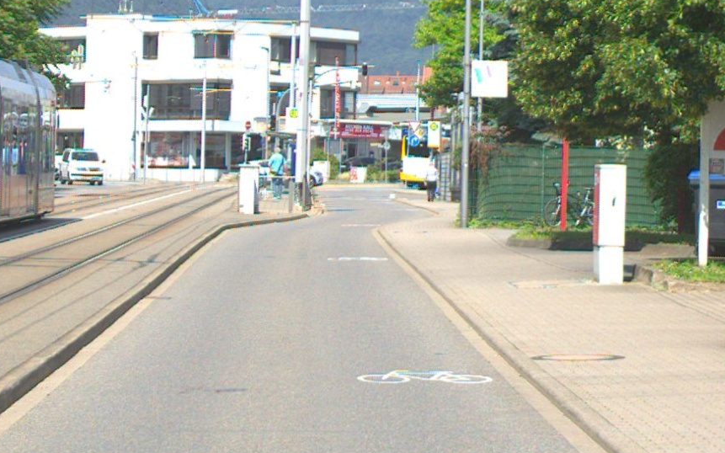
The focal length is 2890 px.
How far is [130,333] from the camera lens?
25.5 metres

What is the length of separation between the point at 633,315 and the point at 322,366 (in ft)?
23.0

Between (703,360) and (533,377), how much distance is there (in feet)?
5.61

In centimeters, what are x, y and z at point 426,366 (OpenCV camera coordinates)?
(49, 106, 2191)

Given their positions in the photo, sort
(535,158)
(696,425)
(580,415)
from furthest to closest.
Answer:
(535,158)
(580,415)
(696,425)

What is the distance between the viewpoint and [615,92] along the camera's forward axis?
47.3 meters

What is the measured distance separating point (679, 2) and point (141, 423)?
20114 mm

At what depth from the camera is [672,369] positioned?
20.9 m

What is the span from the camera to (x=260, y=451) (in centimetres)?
1516

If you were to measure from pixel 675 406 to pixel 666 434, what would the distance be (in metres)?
1.96

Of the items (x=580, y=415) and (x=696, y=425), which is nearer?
(x=696, y=425)

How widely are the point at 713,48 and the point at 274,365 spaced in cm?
1543

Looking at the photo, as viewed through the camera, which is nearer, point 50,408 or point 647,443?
point 647,443

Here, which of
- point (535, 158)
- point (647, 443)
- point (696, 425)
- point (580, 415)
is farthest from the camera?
point (535, 158)

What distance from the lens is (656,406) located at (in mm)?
17683

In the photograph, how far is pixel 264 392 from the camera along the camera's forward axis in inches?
762

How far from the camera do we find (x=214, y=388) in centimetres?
1978

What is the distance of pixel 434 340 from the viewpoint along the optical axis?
25.2m

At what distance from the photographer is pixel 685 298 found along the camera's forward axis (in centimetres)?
3095

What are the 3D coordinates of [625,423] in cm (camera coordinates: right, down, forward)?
(148, 111, 1637)

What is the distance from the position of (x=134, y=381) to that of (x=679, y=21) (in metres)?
17.2

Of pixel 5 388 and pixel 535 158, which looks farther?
pixel 535 158

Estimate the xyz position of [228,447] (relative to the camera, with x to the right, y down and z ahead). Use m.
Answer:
(-0.71, 1.17, 15.36)
